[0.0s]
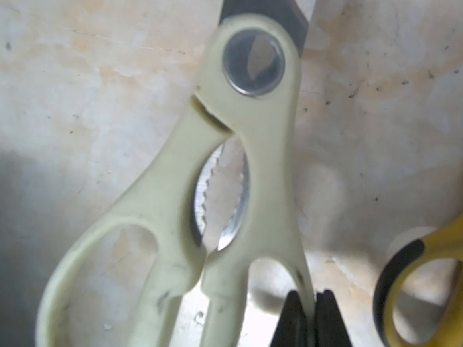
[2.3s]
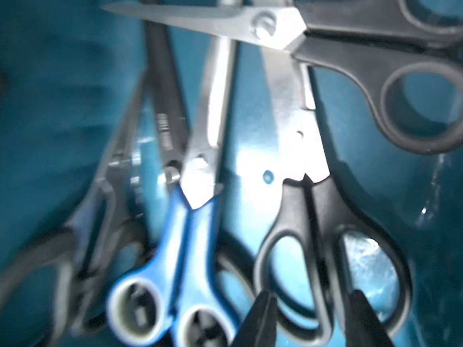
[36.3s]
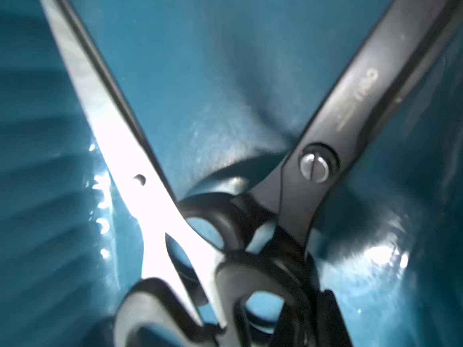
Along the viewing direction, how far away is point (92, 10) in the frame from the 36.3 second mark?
around 0.092 metres
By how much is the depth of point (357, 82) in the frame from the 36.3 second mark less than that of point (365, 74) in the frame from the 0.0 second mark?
0.038 metres
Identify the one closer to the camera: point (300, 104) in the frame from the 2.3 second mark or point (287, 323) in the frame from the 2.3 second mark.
point (300, 104) in the frame from the 2.3 second mark
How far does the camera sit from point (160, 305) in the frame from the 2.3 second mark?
around 0.139 metres
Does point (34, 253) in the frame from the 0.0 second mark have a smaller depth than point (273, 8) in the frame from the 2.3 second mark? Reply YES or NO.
NO
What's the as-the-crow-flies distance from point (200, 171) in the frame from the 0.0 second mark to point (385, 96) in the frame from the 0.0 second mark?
around 0.075 metres
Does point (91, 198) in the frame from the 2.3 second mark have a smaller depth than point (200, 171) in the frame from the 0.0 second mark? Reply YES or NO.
NO
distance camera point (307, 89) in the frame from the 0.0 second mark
around 0.102 metres
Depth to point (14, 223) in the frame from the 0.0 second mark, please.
around 0.152 metres
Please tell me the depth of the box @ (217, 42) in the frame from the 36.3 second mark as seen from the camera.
around 0.083 metres
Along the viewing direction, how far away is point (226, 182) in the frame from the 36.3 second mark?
around 0.106 metres
